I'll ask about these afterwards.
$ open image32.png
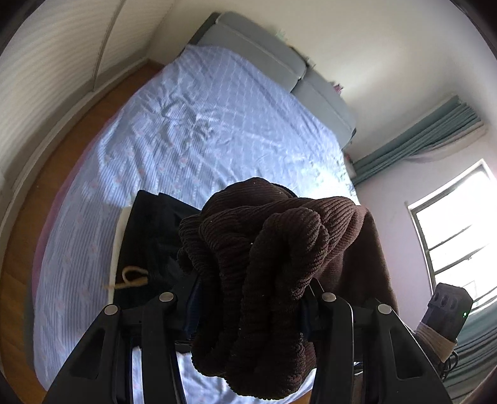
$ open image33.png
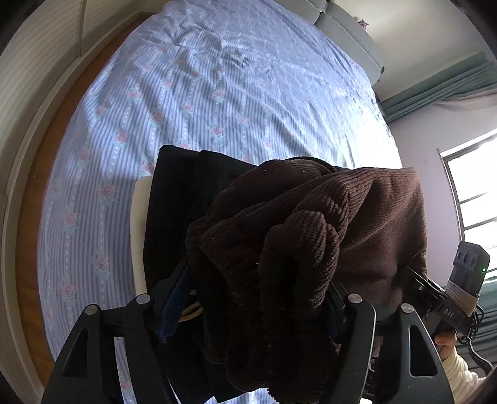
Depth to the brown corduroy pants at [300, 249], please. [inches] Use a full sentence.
The z-distance from the camera to the brown corduroy pants at [300, 249] is 3 inches.
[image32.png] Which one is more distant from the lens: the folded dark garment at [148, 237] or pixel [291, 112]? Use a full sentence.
Comparing how far the folded dark garment at [148, 237] and pixel [291, 112] are from the camera, the farther is pixel [291, 112].
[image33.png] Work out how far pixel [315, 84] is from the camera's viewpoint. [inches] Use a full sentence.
The camera sees pixel [315, 84] at a depth of 21 inches.
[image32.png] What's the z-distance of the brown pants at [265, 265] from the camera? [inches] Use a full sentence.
The brown pants at [265, 265] sit 3 inches from the camera.
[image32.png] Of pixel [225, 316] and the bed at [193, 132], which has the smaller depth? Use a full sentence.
Looking at pixel [225, 316] and the bed at [193, 132], what sits nearer the lens is pixel [225, 316].
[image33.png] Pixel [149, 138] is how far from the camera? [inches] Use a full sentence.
Along the camera's viewing axis, pixel [149, 138] is 10 inches out.
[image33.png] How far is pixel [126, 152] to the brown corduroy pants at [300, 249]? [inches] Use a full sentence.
The direct distance between pixel [126, 152] and the brown corduroy pants at [300, 249] works out to 10 inches.
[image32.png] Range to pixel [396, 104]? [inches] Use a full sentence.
The image puts pixel [396, 104] at a depth of 69 inches.
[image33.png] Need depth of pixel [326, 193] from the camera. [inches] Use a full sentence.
The range from the camera to pixel [326, 193] is 3 inches.
